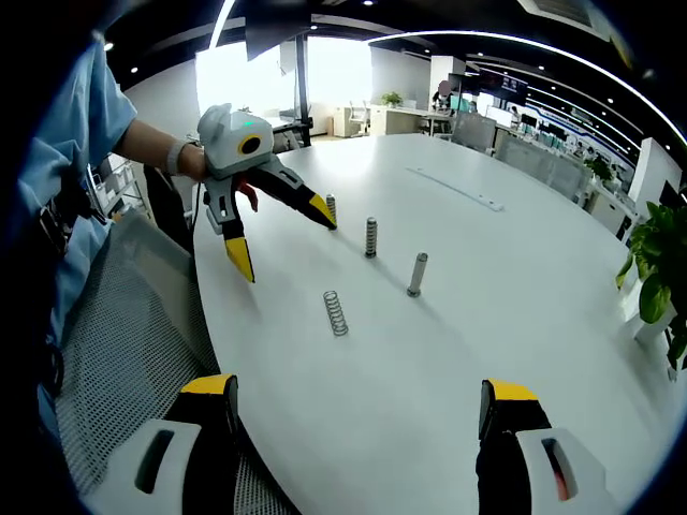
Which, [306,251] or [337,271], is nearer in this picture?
[337,271]

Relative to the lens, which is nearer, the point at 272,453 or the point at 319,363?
the point at 272,453

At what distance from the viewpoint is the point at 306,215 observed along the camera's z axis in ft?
0.931

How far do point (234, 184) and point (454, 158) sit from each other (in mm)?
798

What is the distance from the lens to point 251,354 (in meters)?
0.211

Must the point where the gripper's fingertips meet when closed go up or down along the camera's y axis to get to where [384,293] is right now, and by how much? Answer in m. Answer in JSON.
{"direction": "up", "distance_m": 0.038}

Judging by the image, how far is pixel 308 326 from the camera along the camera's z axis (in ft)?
0.779

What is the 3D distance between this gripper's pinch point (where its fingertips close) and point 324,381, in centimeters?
8.5

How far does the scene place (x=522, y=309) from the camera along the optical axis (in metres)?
0.242

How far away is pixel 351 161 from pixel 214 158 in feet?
1.714

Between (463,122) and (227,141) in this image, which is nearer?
(227,141)

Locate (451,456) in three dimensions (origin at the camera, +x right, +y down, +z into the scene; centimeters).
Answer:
(8.4, 15.8, 13.5)

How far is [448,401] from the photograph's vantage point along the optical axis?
17.4 cm

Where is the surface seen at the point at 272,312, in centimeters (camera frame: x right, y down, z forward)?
(-9.4, 4.6, 24.9)

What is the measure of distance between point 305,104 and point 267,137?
892mm

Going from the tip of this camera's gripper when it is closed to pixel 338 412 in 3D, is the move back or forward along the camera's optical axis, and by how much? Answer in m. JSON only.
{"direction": "forward", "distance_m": 0.047}

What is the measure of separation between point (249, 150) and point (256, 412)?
262mm

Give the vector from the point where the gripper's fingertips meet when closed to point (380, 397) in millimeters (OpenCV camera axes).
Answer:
(20, 50, 56)

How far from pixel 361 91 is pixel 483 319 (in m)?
5.200

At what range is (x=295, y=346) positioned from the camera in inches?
8.67

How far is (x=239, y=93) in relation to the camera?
8.735 ft

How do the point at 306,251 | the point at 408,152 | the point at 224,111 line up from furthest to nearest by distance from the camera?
the point at 408,152 > the point at 306,251 > the point at 224,111

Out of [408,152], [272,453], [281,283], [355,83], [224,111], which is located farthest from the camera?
[355,83]

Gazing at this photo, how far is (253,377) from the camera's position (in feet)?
0.631

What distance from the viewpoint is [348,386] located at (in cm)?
19.0

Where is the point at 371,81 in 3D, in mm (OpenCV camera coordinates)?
(394, -4134, 3572)

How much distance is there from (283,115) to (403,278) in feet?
3.668
